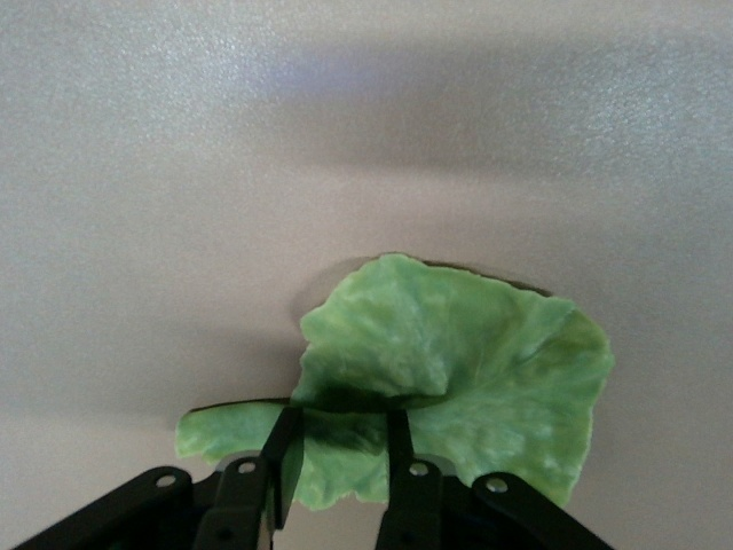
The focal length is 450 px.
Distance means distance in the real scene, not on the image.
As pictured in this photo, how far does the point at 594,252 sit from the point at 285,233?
0.10m

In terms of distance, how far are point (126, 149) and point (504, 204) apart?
11.6 centimetres

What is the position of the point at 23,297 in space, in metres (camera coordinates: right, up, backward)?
(-0.120, -0.006, -0.153)

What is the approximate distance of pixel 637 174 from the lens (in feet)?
0.44

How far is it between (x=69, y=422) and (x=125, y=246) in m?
0.08

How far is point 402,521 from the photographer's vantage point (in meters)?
0.09

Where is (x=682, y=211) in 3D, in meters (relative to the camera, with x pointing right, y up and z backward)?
(0.097, 0.021, -0.137)

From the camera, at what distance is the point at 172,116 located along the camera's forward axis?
0.424ft

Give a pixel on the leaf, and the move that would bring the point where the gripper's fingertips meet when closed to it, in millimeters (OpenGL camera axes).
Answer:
(469,356), offset (43, 37, 19)

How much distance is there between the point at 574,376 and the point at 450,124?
8.9 centimetres

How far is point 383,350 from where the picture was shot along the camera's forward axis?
144 millimetres

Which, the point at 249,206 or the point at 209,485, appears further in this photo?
the point at 249,206

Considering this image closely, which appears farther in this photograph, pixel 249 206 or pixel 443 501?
pixel 249 206

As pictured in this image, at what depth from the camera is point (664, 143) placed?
0.13m

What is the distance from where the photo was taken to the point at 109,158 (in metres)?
0.13

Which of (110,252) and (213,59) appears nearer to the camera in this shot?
(213,59)

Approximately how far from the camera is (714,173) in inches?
5.21

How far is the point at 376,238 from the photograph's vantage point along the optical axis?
0.14 metres
